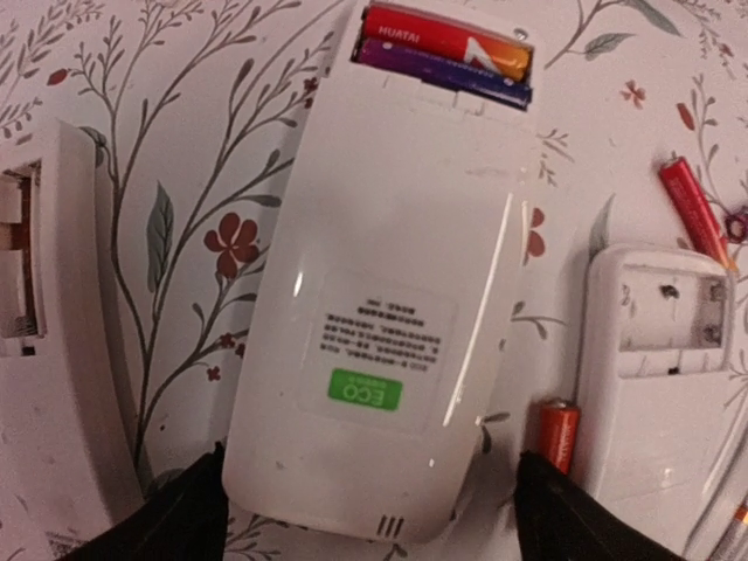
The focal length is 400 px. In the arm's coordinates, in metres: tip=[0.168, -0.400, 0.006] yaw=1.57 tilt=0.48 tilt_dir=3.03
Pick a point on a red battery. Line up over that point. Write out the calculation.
Red battery: pixel (559, 414)
Where the gripper would land: (372, 477)
Offset right in the image ≈ 0.048 m
Offset up in the image ≈ 0.015 m
Image right, in the arm's axes = (cos(yaw), sin(yaw)) = (cos(1.57), sin(1.57)) = (0.001, 1.000)
Image up, in the arm's axes = (-sin(yaw), cos(yaw)) = (-1.000, 0.001)
Move = offset right · image right + offset up · image up = 0.048 · (0.001, 1.000) + 0.015 · (-1.000, 0.001) = (-0.015, 0.048) m
Goal = tip + move = (0.168, -0.400) + (-0.015, 0.048) = (0.153, -0.352) m
Distance to move = √((-0.015)² + 0.048²) = 0.050 m
Lined up already (within 0.02 m)? 0.050 ≥ 0.02, so no
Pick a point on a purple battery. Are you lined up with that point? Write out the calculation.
Purple battery: pixel (437, 70)
Where the gripper would land: (372, 477)
Offset right in the image ≈ 0.015 m
Offset up in the image ≈ 0.100 m
Image right, in the arm's axes = (cos(yaw), sin(yaw)) = (cos(1.57), sin(1.57)) = (0.001, 1.000)
Image up, in the arm's axes = (-sin(yaw), cos(yaw)) = (-1.000, 0.001)
Move = offset right · image right + offset up · image up = 0.015 · (0.001, 1.000) + 0.100 · (-1.000, 0.001) = (-0.100, 0.015) m
Goal = tip + move = (0.168, -0.400) + (-0.100, 0.015) = (0.068, -0.385) m
Distance to move = √((-0.100)² + 0.015²) = 0.101 m
Lined up (within 0.02 m)? 0.101 ≥ 0.02, so no
